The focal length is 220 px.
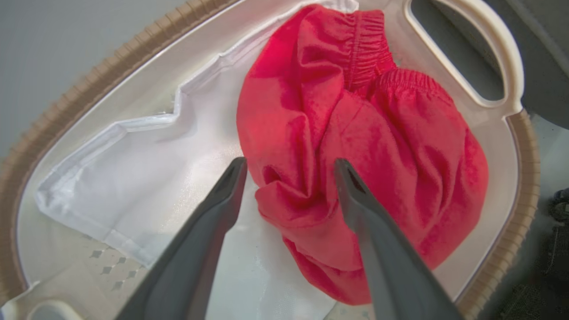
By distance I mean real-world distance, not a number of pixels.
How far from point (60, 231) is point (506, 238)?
273mm

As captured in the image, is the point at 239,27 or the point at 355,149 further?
the point at 239,27

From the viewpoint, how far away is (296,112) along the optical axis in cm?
12.3

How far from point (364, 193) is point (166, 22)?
0.444 ft

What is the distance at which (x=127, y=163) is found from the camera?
145mm

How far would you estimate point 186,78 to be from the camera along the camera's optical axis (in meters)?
0.148

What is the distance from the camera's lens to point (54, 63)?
0.789 ft

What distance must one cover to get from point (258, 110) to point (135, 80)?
74 millimetres

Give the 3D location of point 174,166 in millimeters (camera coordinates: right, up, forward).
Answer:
(-92, -11, 178)

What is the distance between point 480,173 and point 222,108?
18.8 centimetres

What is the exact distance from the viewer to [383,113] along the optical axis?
0.439 ft

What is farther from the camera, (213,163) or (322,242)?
(213,163)

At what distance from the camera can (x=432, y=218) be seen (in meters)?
0.112

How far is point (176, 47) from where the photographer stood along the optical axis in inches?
5.10

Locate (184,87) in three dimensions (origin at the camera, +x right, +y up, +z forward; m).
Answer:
(-0.070, 0.045, 0.148)

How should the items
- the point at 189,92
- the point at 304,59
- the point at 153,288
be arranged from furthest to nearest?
1. the point at 189,92
2. the point at 304,59
3. the point at 153,288

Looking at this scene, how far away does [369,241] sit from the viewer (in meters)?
0.069

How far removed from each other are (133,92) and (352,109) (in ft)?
0.432

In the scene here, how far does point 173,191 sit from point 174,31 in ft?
0.402

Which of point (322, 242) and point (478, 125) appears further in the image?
point (478, 125)

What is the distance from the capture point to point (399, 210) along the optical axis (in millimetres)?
110

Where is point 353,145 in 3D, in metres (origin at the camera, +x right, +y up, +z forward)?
(0.037, 0.004, 0.119)

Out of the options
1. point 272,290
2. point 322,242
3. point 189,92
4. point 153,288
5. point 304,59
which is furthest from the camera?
point 272,290
